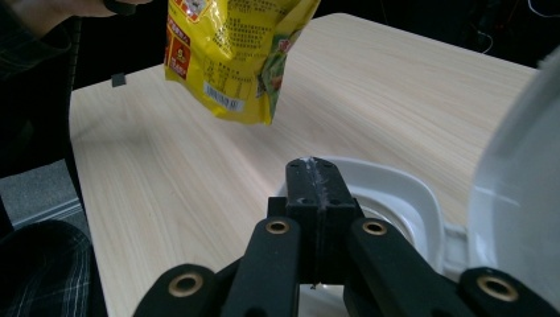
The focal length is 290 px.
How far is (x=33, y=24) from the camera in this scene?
0.814 feet

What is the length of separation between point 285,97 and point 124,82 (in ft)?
0.91

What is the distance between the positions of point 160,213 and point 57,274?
12.5 cm

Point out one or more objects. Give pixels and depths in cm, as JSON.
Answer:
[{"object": "pouch", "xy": [231, 52], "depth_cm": 21.8}]

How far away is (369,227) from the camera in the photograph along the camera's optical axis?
70mm

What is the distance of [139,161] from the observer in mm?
322

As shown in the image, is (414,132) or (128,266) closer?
(128,266)

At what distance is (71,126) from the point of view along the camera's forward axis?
38.8cm

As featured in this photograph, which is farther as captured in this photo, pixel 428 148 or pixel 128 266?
pixel 428 148

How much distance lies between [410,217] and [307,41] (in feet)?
1.38

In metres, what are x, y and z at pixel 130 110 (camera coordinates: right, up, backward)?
(-0.214, 0.069, -0.409)

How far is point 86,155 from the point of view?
0.34 meters

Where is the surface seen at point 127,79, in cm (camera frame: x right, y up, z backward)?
(-25.7, 13.3, -48.3)

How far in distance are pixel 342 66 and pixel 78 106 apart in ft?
1.35

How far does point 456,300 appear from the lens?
0.05 metres

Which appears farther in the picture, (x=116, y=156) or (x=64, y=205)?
(x=64, y=205)

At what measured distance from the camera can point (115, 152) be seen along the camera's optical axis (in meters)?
0.34

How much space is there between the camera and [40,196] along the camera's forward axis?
3.946ft
